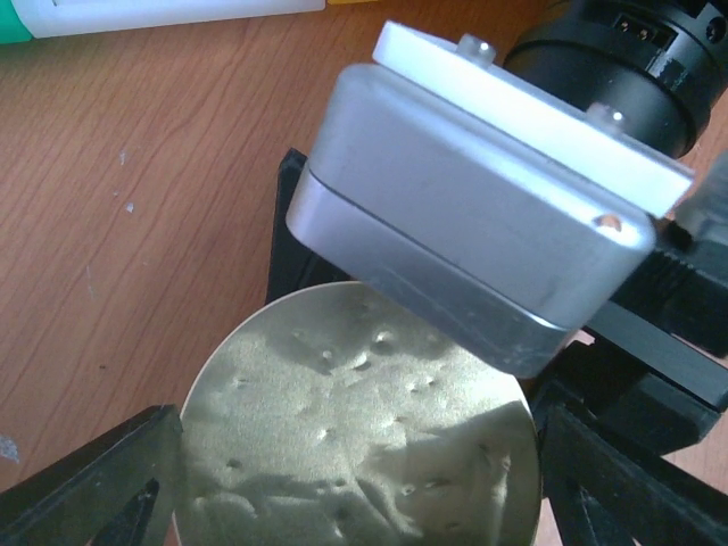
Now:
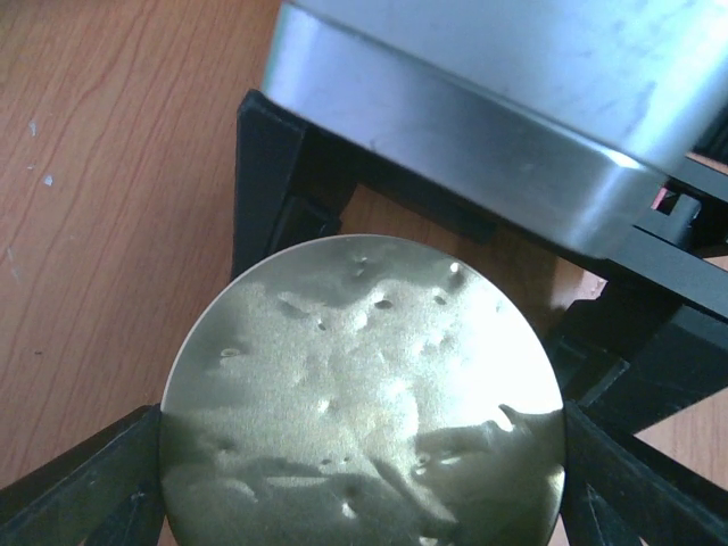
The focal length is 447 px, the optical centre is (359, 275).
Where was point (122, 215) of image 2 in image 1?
[192, 248]
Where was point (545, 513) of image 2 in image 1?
moved
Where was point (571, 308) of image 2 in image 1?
moved
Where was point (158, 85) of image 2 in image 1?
[238, 131]
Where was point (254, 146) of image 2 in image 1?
moved
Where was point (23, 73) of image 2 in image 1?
[120, 107]
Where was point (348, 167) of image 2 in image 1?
hidden
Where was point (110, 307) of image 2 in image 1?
[172, 333]
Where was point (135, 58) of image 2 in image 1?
[221, 103]
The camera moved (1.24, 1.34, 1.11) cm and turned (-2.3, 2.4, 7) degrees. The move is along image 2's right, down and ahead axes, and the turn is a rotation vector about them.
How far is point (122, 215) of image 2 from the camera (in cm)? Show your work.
In image 1: (192, 248)
Lens distortion: small
With the camera's turn undone = (192, 248) rotated by (2.3, -2.4, -7) degrees = (167, 252)
Parallax in x = 167 - 122 = 45 px
Pixels from centre = 167 - 359 = -192 px
Depth = (focal length * move right - pixels from centre * move ahead) / parallax = (447 * 1.24 - (-192) * 1.11) / 45 = (554.28 - (-213.12)) / 45 = 767.4 / 45 = 17.1 cm
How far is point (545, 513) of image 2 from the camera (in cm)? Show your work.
In image 1: it moved, so can't triangulate
Depth by eye ~ 8.4 cm
